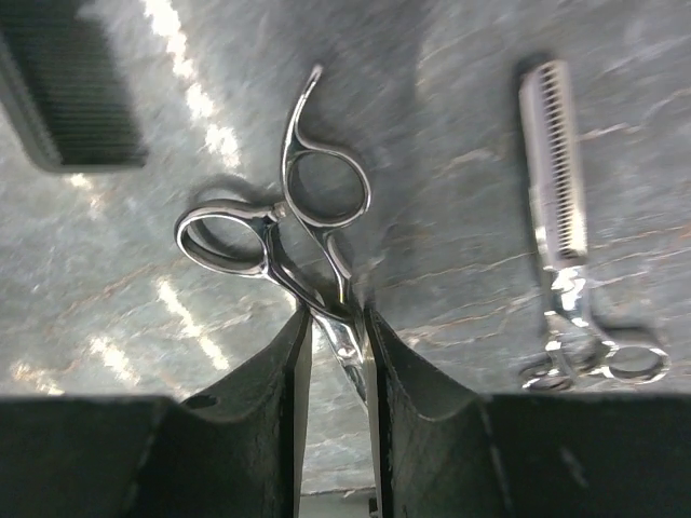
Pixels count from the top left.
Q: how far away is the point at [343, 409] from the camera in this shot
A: 19.9 cm
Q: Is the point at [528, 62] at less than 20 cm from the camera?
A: yep
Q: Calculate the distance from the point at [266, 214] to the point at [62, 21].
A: 6.0 cm
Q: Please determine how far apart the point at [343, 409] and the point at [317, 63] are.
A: 15.6 cm
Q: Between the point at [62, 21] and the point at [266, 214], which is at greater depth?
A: the point at [266, 214]
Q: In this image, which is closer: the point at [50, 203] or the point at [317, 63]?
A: the point at [317, 63]
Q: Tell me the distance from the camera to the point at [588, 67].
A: 9.3 cm
